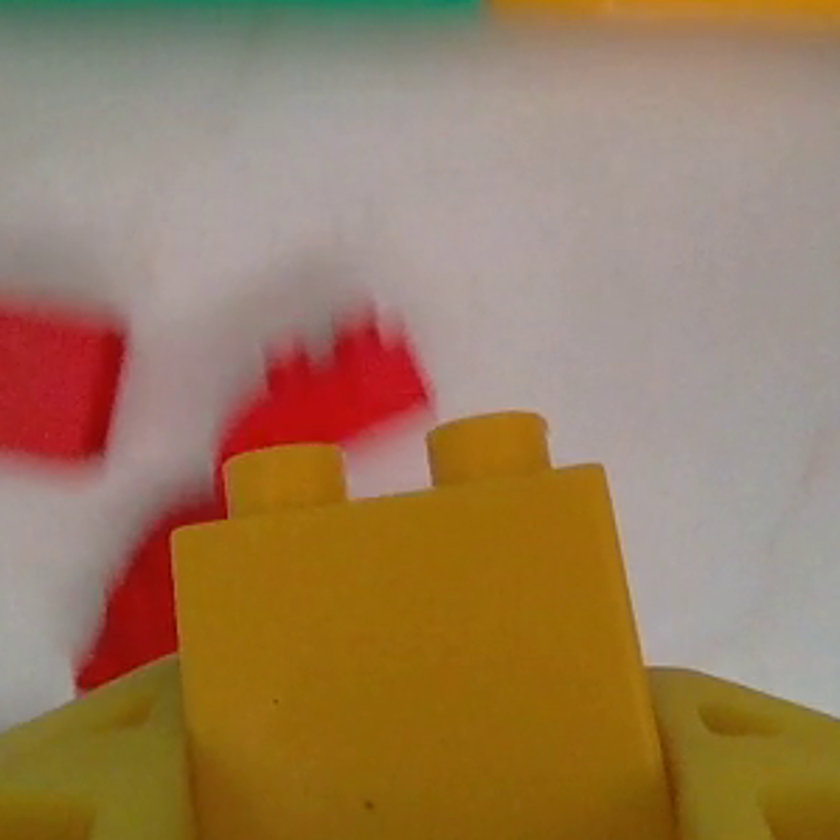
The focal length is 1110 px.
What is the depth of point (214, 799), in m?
0.074
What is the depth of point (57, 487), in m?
0.242
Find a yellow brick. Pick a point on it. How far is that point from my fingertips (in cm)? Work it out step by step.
Where the fingertips would meet: at (444, 727), depth ≈ 9.4 cm
Yellow brick: at (428, 751), depth ≈ 7.9 cm
Ahead = object depth - fingertip depth = 7.9 - 9.4 = -1.5 cm
Right of the fingertips ≈ -0.1 cm
Down from the fingertips ≈ -0.4 cm
Distance = √(ahead² + right² + down²) = √((-1.5)² + (-0.1)² + (-0.4)²) = 1.6 cm
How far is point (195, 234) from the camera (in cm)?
25.0
